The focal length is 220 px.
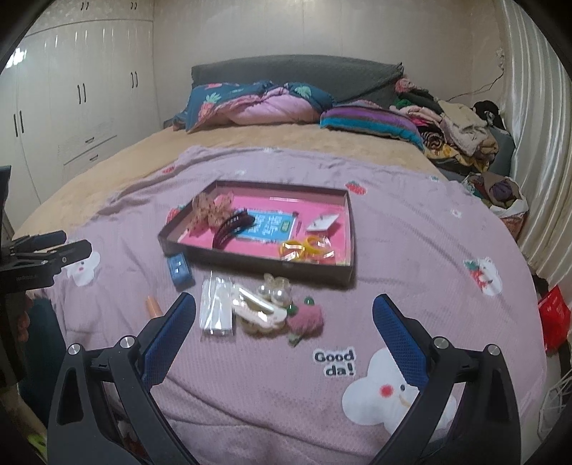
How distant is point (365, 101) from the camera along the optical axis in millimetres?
1366

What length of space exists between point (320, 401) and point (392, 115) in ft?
4.438

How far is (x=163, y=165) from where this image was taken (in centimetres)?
73.0

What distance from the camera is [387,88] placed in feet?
4.985

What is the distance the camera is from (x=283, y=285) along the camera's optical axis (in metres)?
0.259

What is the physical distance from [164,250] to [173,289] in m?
0.077

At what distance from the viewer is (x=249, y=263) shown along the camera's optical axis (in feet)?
0.958

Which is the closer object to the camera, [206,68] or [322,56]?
[322,56]

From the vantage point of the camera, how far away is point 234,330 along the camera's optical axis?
0.237m

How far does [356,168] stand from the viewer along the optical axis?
0.623 m

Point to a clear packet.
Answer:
(216, 308)

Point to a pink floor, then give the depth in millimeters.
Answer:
(341, 243), 357 millimeters

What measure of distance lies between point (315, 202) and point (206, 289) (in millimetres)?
294

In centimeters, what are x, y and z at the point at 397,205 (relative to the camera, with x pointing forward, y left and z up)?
(44.5, -25.4, 6.7)

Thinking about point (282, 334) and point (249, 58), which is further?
point (249, 58)

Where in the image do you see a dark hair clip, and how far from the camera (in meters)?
[232, 225], 0.366 meters

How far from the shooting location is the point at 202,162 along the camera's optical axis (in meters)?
0.656

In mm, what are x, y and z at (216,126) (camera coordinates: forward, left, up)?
(1306, 458, 737)

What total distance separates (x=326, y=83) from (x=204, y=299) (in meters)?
2.095

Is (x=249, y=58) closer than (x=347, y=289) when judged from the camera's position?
No
